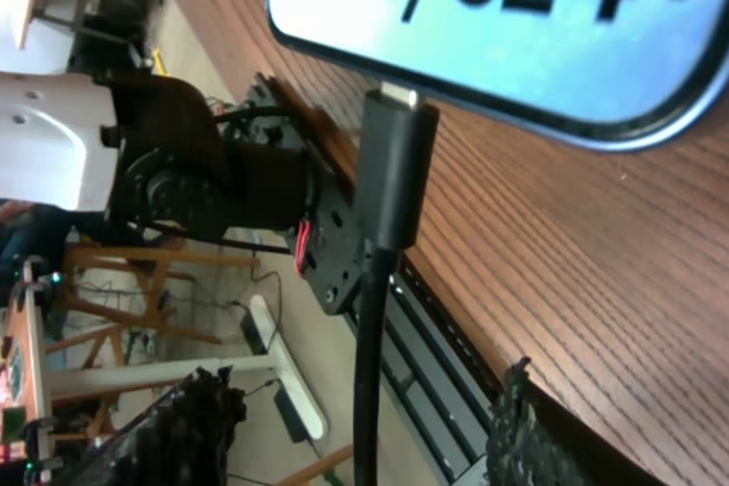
<question>Which way should the end effector shift to line up with the phone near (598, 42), left or right? Return JSON.</question>
<answer>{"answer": "right"}</answer>
<question>How far back from the lens is the phone, in cm? Return JSON.</question>
<answer>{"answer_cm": 3.9}</answer>
